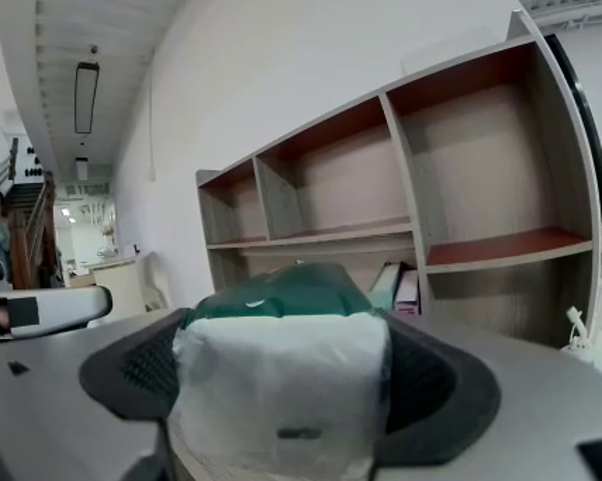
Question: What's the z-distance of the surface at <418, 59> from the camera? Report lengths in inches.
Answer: 12.1 inches

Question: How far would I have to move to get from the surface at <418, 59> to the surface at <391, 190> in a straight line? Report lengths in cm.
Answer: 27.6 centimeters

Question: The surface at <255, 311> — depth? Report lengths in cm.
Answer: 7.2 centimeters

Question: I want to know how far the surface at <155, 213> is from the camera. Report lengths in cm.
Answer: 138.1 centimeters

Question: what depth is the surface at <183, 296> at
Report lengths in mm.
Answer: 1227 millimeters

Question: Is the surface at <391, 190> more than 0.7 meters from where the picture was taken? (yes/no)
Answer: no

